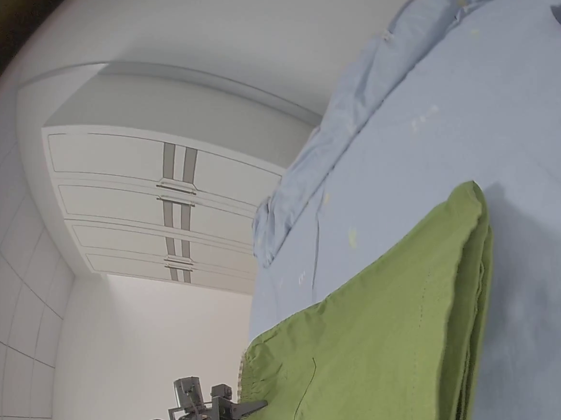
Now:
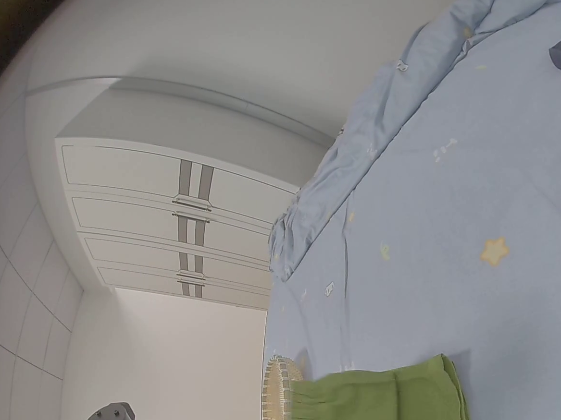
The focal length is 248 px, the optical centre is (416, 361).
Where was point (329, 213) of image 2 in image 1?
[308, 195]
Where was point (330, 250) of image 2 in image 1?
[306, 235]
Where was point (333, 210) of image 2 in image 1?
[312, 192]
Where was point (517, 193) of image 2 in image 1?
[506, 163]
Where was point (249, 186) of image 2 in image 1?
[233, 167]
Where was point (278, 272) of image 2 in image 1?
[260, 258]
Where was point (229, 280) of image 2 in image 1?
[215, 265]
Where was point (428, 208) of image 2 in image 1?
[401, 185]
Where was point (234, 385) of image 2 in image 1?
[223, 372]
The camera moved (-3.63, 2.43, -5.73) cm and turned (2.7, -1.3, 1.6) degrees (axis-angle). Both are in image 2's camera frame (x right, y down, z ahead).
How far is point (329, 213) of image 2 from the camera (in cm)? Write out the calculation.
Same point in image 1: (308, 195)
Lens distortion: too large to triangulate
Estimated depth ~ 67.8 cm
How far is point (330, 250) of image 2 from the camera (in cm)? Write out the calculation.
Same point in image 1: (306, 235)
Lens distortion: too large to triangulate
Estimated depth ~ 62.9 cm
